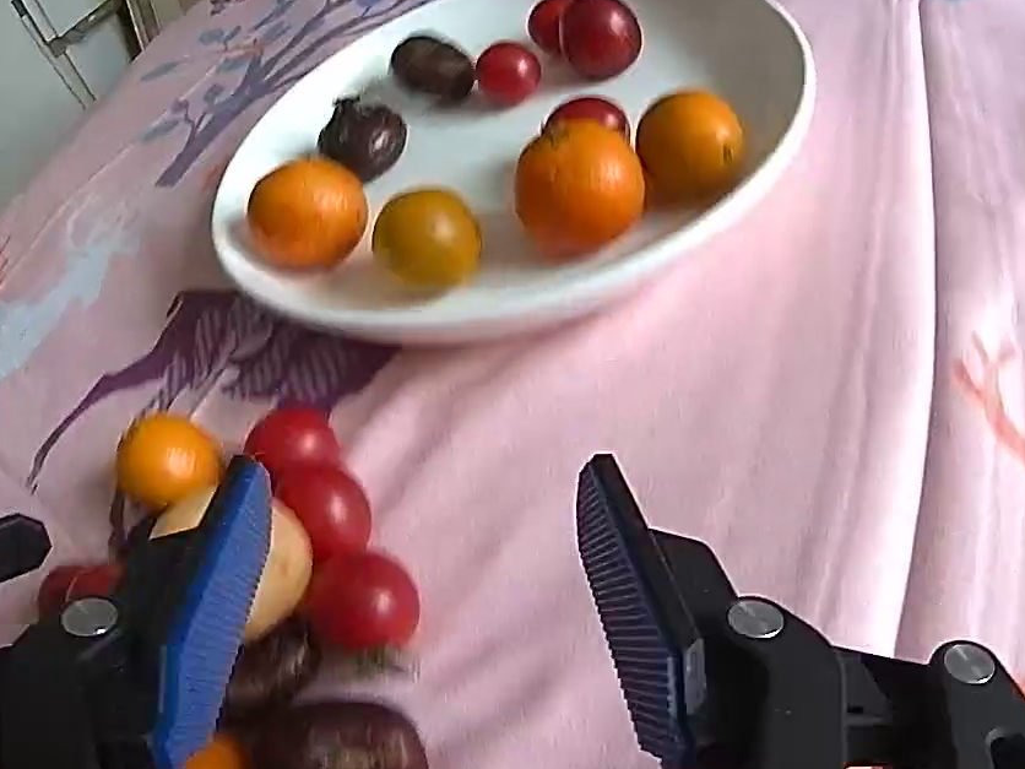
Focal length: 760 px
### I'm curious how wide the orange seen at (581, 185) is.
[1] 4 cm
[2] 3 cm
1

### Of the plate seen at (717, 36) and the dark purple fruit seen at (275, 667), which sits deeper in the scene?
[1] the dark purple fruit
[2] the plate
2

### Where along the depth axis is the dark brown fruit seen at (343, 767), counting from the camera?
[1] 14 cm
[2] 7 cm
1

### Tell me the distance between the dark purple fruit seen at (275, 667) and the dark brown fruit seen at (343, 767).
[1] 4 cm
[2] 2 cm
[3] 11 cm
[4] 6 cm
1

